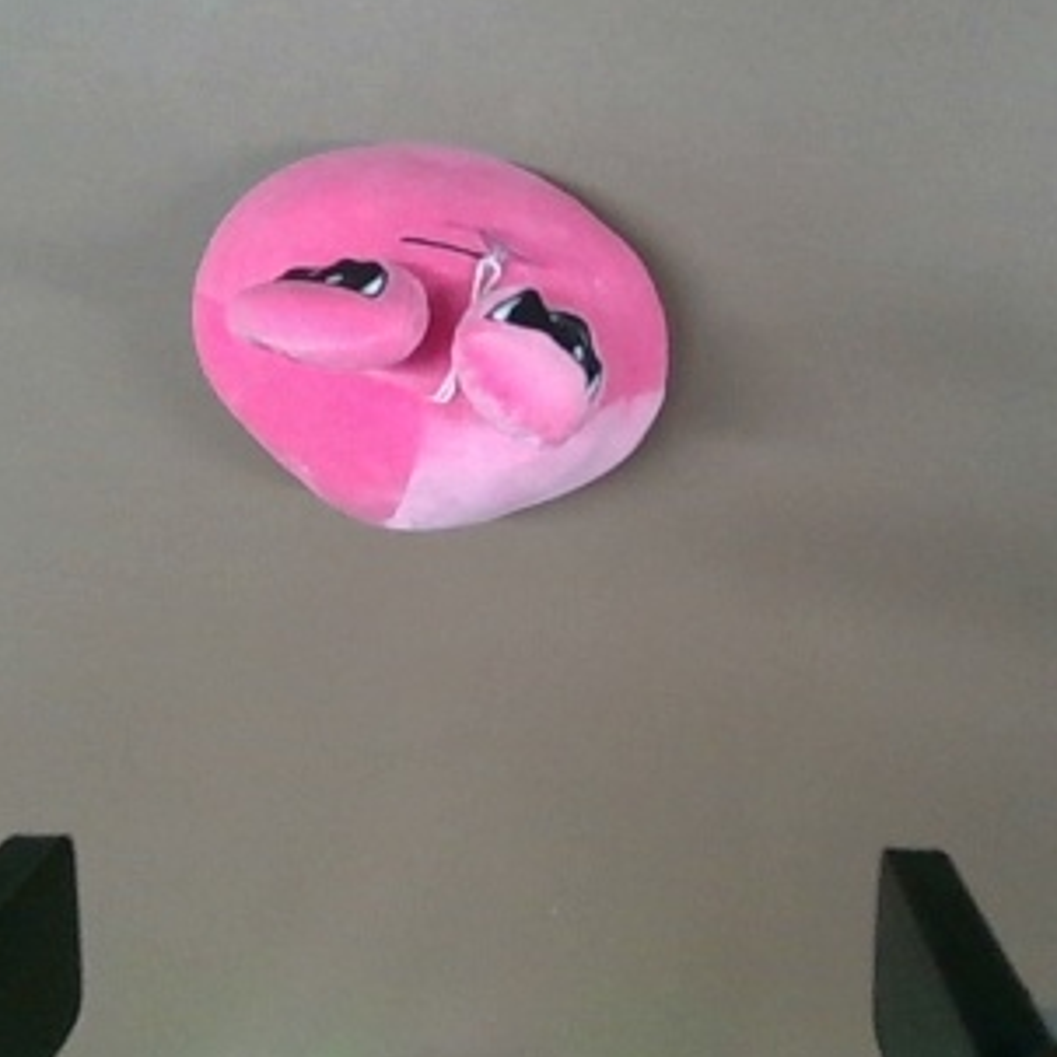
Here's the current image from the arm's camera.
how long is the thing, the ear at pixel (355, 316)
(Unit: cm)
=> Somewhere around 6.2 cm.
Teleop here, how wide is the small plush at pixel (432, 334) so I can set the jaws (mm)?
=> Approximately 181 mm.
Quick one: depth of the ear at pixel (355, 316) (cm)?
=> About 41.4 cm.
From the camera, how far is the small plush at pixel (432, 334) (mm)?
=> Somewhere near 454 mm.
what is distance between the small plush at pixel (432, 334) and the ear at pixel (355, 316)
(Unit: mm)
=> About 45 mm, straight-line.
